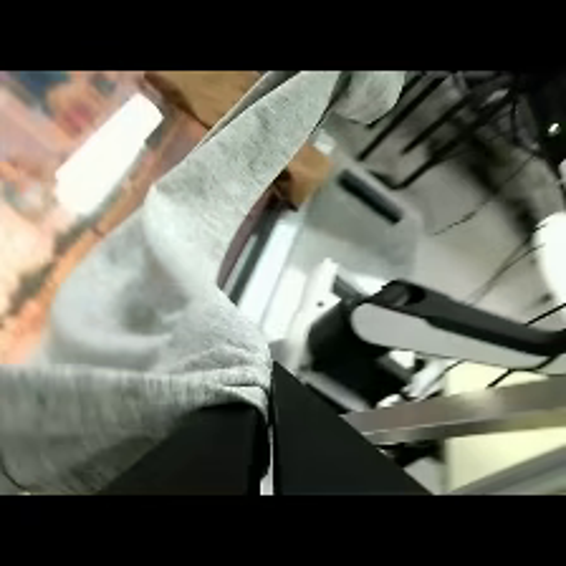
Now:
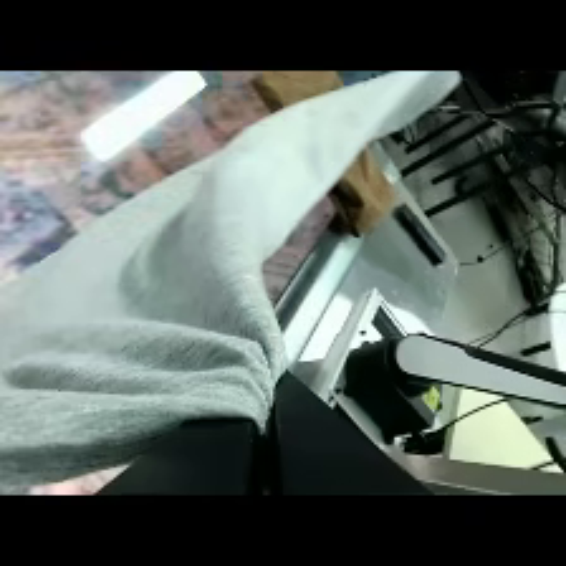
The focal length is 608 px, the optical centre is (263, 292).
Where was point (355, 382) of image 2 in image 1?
[321, 356]
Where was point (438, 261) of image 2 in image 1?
[396, 220]
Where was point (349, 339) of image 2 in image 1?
[308, 314]
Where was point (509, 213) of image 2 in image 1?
[493, 168]
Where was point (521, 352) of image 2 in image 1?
[536, 301]
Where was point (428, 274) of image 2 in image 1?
[387, 234]
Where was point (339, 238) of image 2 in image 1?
[278, 216]
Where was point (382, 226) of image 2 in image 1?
[324, 195]
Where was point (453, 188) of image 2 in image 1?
[427, 152]
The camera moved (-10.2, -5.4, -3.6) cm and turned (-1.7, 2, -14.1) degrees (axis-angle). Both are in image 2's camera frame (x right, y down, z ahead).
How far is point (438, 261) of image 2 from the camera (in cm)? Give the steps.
Match in image 1: (396, 220)
Lens distortion: small
Corrected for the turn = (396, 220) rotated by (1.7, -2, 14.1) degrees = (390, 234)
Shift in x = 390 - 438 = -48 px
Pixels from centre = 390 - 263 = 127 px
Depth = (focal length × move right - pixels from centre × move ahead) / shift = (608 × (-10.2) - 127 × (-3.6)) / (-48) = (-6201.6 - (-457.2)) / (-48) = -5744.4 / (-48) = 119.7 cm
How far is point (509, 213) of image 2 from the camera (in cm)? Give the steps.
Match in image 1: (493, 168)
Lens distortion: small
Corrected for the turn = (493, 168) rotated by (1.7, -2, 14.1) degrees = (495, 208)
Shift in x = 495 - 509 = -14 px
Pixels from centre = 495 - 263 = 232 px
Depth = (focal length × move right - pixels from centre × move ahead) / shift = (608 × (-10.2) - 232 × (-3.6)) / (-14) = (-6201.6 - (-835.2)) / (-14) = -5366.4 / (-14) = 383.3 cm
